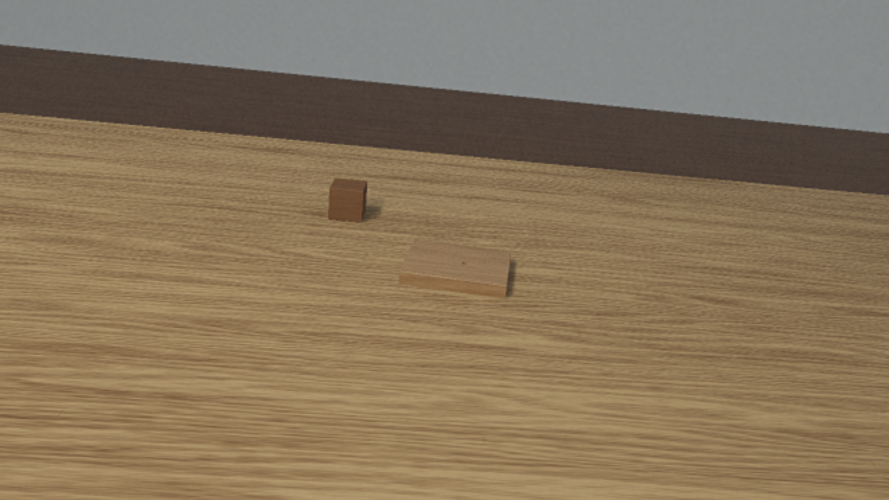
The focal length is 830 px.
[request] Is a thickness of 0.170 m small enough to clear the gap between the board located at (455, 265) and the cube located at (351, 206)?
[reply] no
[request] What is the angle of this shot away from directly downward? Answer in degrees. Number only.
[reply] 67
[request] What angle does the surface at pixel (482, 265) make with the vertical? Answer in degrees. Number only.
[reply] 90
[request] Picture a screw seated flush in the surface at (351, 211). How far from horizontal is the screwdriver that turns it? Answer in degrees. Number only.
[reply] 0
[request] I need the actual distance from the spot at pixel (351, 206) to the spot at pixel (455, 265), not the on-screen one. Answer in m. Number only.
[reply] 0.150
